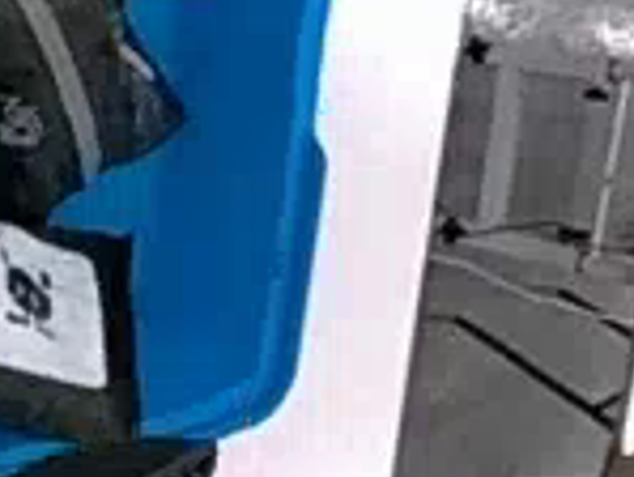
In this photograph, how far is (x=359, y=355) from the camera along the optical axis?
1.893 ft

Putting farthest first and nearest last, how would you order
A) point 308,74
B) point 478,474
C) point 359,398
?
point 478,474, point 359,398, point 308,74

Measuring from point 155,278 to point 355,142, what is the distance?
0.482 ft

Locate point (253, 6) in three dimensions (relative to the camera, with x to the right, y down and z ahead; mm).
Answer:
(-25, -96, 396)

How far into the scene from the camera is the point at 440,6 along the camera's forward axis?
0.549 meters

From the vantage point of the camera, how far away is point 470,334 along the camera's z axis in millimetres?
2142

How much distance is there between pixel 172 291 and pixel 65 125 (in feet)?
0.374

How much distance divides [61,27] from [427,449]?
6.264ft

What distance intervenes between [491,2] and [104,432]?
1.780 metres

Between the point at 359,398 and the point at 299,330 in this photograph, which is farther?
the point at 359,398

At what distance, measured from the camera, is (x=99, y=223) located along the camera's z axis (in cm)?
41.8

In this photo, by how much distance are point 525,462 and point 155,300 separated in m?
2.251

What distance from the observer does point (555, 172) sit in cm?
225.9

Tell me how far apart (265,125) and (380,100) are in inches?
5.88

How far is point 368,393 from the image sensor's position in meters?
0.594

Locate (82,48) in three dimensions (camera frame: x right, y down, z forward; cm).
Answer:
(-7.4, -6.2, 32.6)

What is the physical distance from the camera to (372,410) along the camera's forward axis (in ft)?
1.971

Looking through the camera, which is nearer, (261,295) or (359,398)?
(261,295)

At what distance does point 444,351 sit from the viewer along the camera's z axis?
207.9 centimetres

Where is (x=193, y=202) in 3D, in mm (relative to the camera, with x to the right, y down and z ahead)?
(-51, -16, 424)

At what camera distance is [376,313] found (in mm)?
581

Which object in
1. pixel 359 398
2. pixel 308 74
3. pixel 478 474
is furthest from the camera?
pixel 478 474
